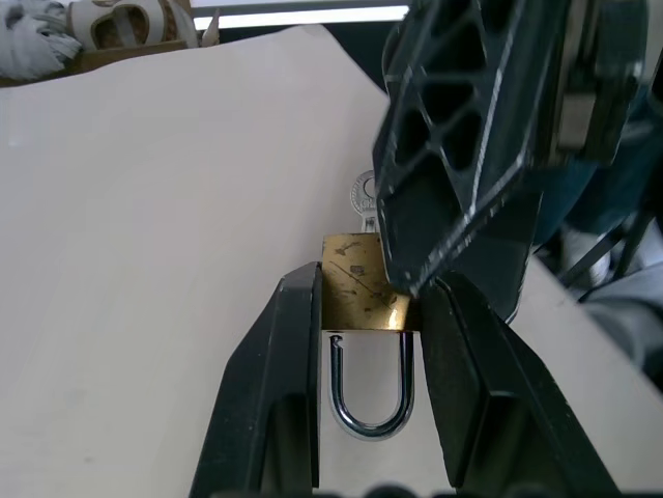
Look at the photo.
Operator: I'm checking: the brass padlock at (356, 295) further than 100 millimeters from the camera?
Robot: nope
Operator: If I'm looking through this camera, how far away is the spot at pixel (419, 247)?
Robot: The camera is 82 millimeters from the spot at pixel (419, 247).
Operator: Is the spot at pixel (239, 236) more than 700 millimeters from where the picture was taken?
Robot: nope
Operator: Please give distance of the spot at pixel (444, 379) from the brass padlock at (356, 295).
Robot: Looks like 23 millimeters.
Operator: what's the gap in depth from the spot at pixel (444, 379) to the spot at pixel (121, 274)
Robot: It's 198 millimeters farther away.
